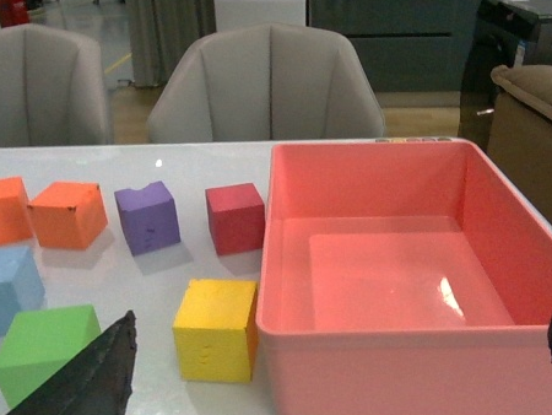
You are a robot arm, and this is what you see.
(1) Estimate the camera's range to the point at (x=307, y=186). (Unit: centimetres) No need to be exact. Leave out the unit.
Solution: 62
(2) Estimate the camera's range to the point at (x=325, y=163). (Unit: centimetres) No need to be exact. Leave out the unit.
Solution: 60
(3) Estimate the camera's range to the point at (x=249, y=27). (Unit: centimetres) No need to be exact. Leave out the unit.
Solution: 108
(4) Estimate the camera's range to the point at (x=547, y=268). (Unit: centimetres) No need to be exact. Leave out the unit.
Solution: 40
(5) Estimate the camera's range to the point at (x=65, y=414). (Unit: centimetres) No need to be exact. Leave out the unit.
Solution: 7
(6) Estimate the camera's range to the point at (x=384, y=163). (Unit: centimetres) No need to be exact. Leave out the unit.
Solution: 60
